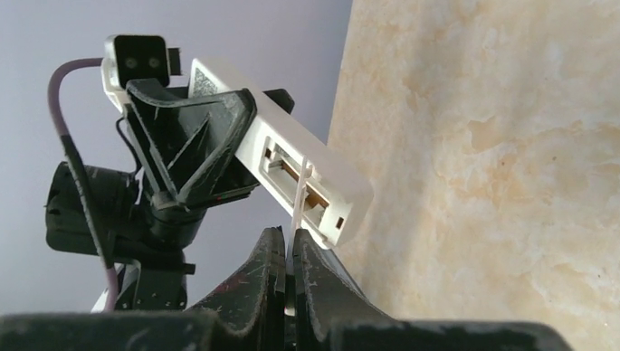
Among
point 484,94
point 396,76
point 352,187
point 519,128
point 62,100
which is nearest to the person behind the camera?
point 352,187

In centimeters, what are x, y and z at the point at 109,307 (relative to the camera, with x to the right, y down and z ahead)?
(-16.5, 10.9, 31.5)

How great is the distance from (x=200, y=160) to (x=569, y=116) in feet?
0.788

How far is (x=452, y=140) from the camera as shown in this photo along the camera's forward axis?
36.6 centimetres

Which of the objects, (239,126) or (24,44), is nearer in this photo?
(239,126)

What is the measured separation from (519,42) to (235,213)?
0.535 m

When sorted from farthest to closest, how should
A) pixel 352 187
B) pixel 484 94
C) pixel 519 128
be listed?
pixel 484 94, pixel 519 128, pixel 352 187

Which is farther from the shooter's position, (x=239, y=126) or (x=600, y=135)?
(x=600, y=135)

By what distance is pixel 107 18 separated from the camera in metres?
0.543

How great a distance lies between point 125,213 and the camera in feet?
1.001

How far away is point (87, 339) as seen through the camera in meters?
0.031

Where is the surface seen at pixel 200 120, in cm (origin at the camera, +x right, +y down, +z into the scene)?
(-6.5, -3.2, 23.2)

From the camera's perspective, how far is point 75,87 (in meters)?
0.560

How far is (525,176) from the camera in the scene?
0.289 metres

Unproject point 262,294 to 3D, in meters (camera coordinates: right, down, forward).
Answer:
(-0.010, 0.025, 0.083)

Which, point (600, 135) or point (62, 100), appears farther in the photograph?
point (62, 100)

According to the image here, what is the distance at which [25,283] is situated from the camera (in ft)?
2.070

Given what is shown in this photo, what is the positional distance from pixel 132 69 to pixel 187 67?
1.047 feet

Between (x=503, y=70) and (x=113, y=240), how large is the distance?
33.7cm

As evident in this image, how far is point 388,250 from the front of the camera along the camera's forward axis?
1.499 ft

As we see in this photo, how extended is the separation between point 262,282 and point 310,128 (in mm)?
610

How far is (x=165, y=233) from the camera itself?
0.319 meters

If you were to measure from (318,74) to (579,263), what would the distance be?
0.497 meters
